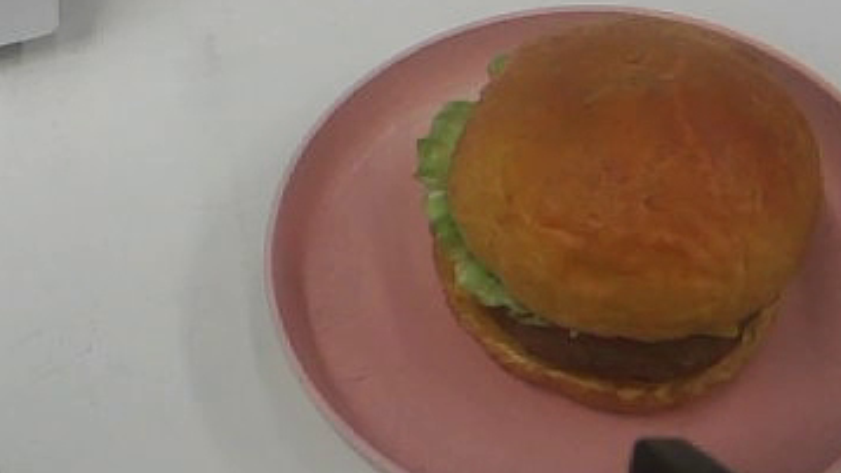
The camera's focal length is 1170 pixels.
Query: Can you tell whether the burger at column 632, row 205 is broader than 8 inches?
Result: No
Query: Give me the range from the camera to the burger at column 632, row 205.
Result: I'd estimate 31.0 centimetres.
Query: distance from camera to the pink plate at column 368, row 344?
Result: It's 40.5 centimetres away.
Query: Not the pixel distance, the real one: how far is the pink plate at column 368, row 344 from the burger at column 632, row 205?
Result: 12.3 centimetres or so.
